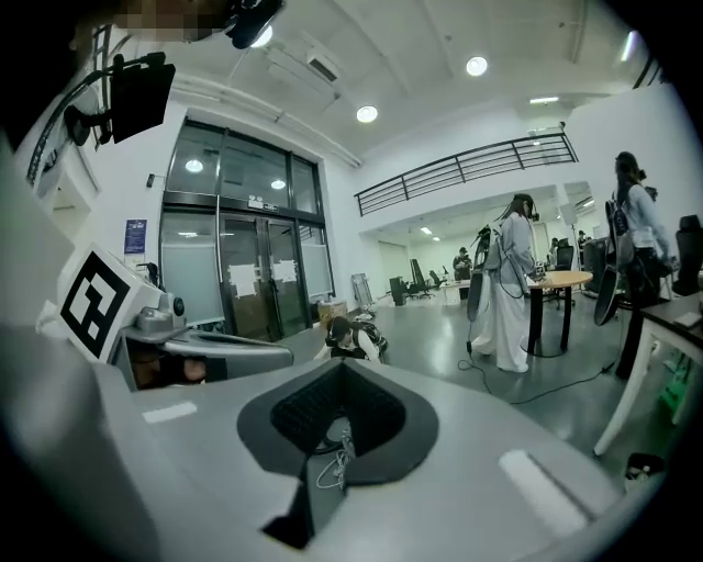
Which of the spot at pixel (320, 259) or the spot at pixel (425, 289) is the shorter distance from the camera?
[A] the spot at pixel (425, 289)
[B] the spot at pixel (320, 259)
[B]
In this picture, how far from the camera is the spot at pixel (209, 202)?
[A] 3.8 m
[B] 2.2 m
[B]
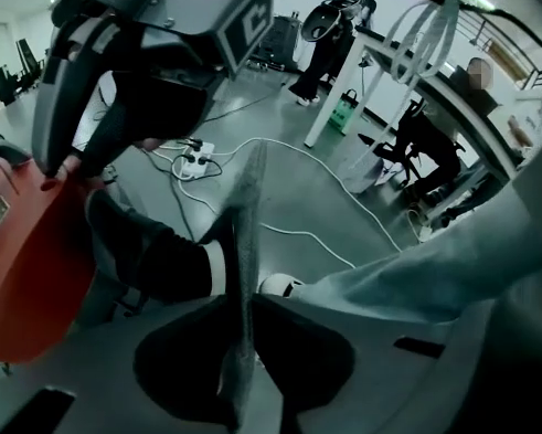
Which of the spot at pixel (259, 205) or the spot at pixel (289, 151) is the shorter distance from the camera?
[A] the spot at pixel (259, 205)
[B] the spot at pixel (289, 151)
[A]
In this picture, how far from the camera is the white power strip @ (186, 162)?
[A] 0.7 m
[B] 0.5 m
[A]
